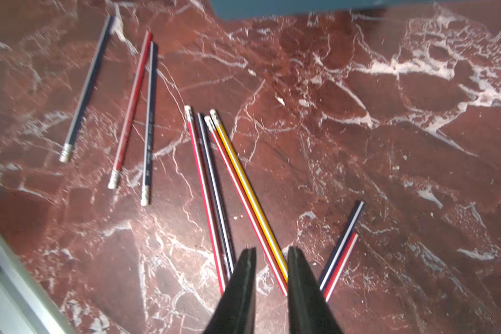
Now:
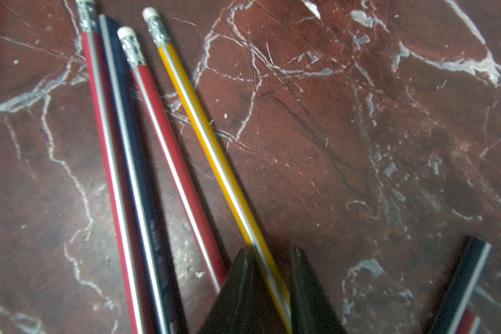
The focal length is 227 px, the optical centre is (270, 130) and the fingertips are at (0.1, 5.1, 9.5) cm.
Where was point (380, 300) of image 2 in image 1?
[314, 229]
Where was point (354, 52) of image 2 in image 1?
[300, 119]
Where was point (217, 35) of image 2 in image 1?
[240, 117]
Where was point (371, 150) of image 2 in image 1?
[309, 162]
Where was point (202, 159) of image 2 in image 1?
[234, 170]
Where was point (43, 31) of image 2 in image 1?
[171, 121]
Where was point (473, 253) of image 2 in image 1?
[356, 208]
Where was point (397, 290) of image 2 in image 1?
[322, 225]
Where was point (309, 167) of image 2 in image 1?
[280, 171]
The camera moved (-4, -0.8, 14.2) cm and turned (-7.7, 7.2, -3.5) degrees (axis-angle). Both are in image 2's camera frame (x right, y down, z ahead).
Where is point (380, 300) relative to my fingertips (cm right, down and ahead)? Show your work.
Same point in image 1: (314, 229)
Lens distortion: small
Without the rotation = (314, 229) rotated by (7.7, -7.2, 3.5) degrees = (279, 195)
Disparity in y = 195 − 300 = -105 px
Pixels from centre = 195 − 130 = 65 px
Depth = (focal length × move down − pixels from centre × move ahead) / disparity = (227 × (-0.8) − 65 × 14.2) / (-105) = (-181.6 − 923) / (-105) = -1104.6 / (-105) = 10.5 cm
Right of the camera ≈ 5.1 cm
Down from the camera ≈ 7.4 cm
From the fingertips = (right, down, depth) − fingertips = (5.1, 7.4, 10.5) − (0.1, 5.1, 9.5) = (5.0, 2.3, 1.0) cm
Would the fingertips close on that exact spot? no
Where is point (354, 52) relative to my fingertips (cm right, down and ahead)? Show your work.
Same point in image 1: (300, 119)
Lens distortion: small
Without the rotation = (300, 119) rotated by (7.7, -7.2, 3.5) degrees = (273, 89)
Disparity in x = 273 − 354 = -81 px
Pixels from centre = 273 − 270 = 3 px
Depth = (focal length × move right − pixels from centre × move ahead) / disparity = (227 × (-4) − 3 × 14.2) / (-81) = (-908 − 42.6) / (-81) = -950.6 / (-81) = 11.7 cm
Right of the camera ≈ 4.3 cm
Down from the camera ≈ -3.8 cm
From the fingertips = (right, down, depth) − fingertips = (4.3, -3.8, 11.7) − (0.1, 5.1, 9.5) = (4.2, -8.9, 2.2) cm
Would the fingertips close on that exact spot? no
